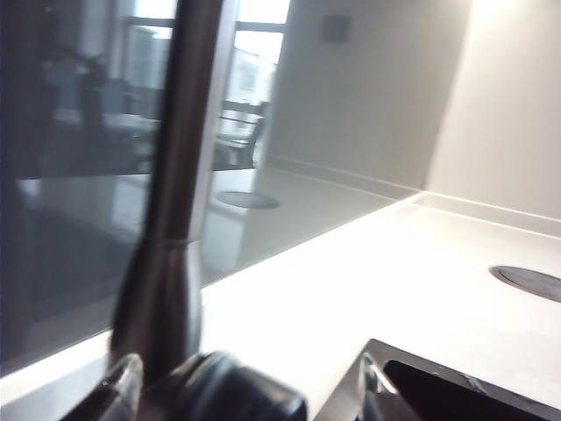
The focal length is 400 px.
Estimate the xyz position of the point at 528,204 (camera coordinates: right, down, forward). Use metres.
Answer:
(0.684, -0.019, 1.140)

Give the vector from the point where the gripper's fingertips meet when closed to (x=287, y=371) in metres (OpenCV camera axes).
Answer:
(0.009, 0.097, 0.241)

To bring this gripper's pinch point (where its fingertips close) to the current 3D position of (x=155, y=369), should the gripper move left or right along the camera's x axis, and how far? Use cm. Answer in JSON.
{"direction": "left", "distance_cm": 4.5}

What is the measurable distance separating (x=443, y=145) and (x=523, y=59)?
30.4 cm

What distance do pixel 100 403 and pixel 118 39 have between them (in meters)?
0.211

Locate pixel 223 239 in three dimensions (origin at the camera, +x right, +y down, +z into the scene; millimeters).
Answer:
(-62, 27, 379)

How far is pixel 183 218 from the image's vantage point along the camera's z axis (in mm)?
161

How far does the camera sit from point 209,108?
0.152m

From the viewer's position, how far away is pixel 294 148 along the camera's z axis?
0.460 meters

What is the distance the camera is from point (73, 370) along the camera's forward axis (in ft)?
0.738

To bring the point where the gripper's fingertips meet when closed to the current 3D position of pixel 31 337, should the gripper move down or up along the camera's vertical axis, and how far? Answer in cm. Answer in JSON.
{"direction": "down", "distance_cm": 3.2}

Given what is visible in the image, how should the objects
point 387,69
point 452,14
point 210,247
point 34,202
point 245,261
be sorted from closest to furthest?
point 34,202 < point 210,247 < point 245,261 < point 387,69 < point 452,14

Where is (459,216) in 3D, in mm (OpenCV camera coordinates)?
(532, 14, 1236)

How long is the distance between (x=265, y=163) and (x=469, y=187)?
3.232 feet

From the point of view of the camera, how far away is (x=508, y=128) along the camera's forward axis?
1.142 m

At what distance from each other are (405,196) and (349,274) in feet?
1.753

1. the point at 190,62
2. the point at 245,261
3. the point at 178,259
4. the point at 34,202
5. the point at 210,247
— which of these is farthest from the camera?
the point at 245,261

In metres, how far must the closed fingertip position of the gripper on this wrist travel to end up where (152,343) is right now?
0.084

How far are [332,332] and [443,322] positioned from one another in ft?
0.510

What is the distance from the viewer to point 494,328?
0.481 m

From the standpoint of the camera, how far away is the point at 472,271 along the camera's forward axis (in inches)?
27.34

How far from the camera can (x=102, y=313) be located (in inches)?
10.58

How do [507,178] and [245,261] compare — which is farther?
[507,178]

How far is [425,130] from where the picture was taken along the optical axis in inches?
40.99

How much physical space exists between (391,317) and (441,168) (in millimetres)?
893

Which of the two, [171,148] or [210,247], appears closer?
[171,148]

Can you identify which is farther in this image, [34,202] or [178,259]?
[34,202]
